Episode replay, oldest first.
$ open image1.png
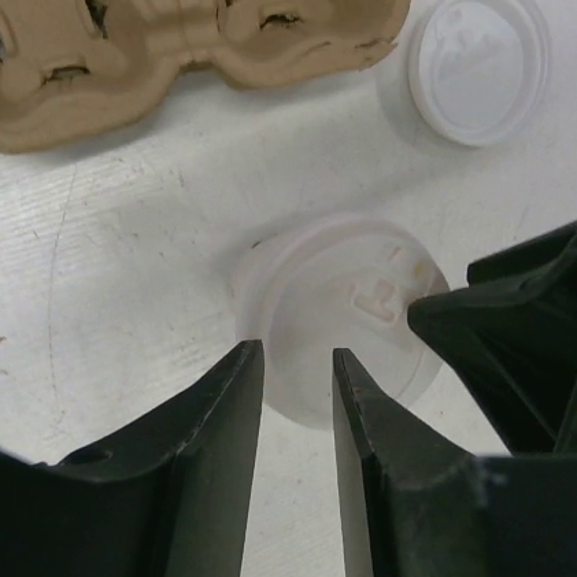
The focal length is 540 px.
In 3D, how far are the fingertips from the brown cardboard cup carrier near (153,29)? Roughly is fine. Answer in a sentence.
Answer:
I estimate 158 millimetres.
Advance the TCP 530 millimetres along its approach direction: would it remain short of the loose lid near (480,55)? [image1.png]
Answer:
no
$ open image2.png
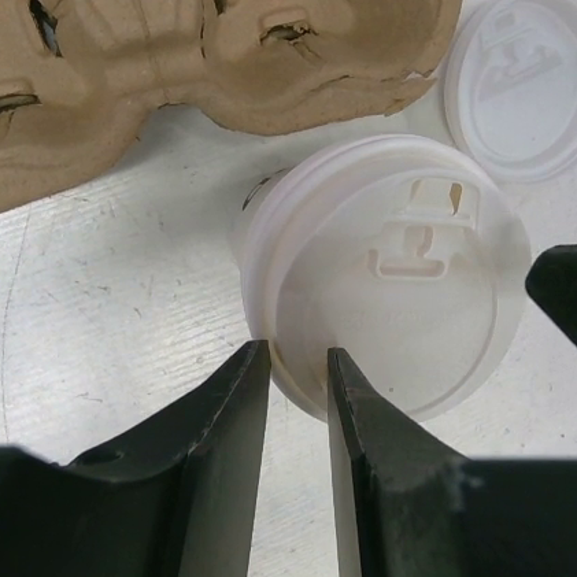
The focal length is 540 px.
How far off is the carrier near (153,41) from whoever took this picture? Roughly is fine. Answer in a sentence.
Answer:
It's roughly 163 millimetres from the lens.
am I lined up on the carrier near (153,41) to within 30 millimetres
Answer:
no
